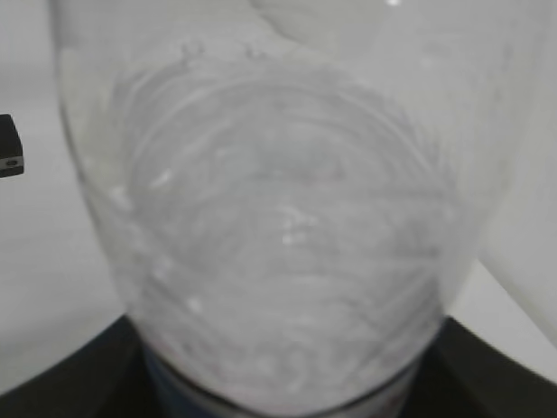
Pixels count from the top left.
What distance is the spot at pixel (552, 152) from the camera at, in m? about 0.406 m
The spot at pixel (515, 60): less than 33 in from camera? yes
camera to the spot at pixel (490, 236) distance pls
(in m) about 0.486 m
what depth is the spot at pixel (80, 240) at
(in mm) about 389 mm
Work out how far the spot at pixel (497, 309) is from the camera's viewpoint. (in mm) about 445 mm
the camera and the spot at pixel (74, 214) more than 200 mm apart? yes
